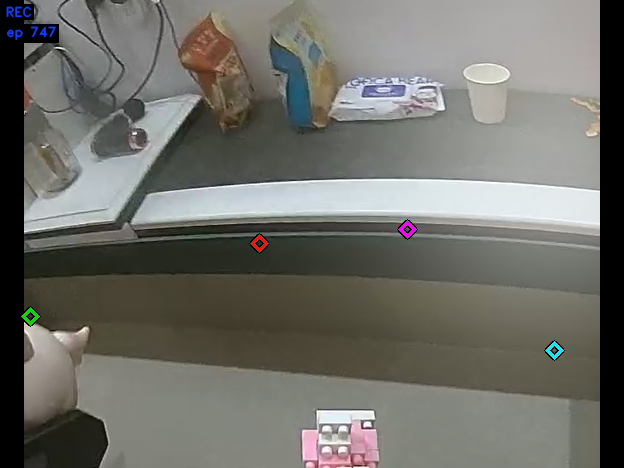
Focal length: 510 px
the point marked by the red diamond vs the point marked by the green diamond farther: The point marked by the green diamond
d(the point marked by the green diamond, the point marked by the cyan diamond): 9.7 in
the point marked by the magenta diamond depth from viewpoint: 27.7 in
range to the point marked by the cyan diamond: 6.1 in
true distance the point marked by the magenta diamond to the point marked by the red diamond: 21.7 in
